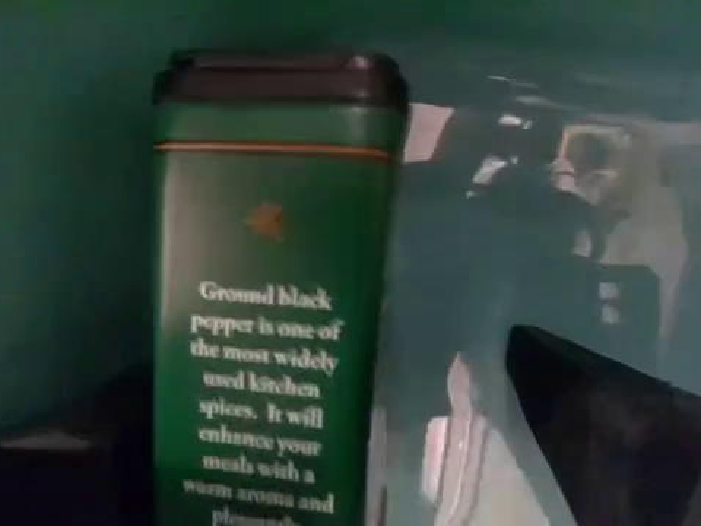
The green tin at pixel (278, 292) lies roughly 5.5 centimeters from the fingertips.
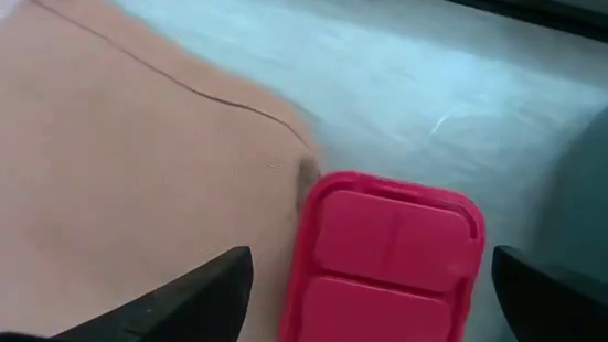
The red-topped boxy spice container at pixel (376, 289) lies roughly 1.3 centimeters from the fingertips.
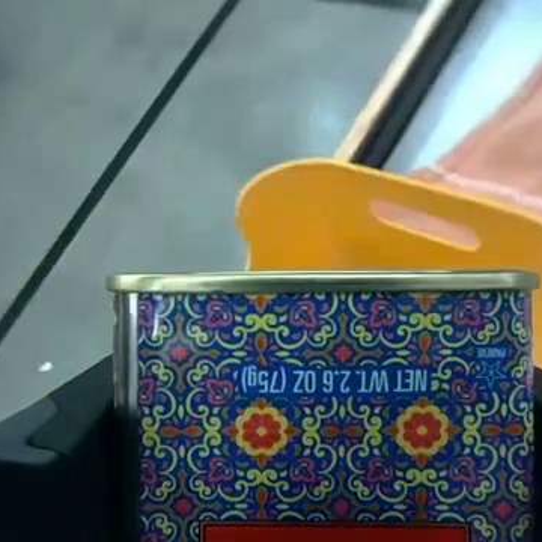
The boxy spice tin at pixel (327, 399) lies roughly 4.2 centimeters from the fingertips.
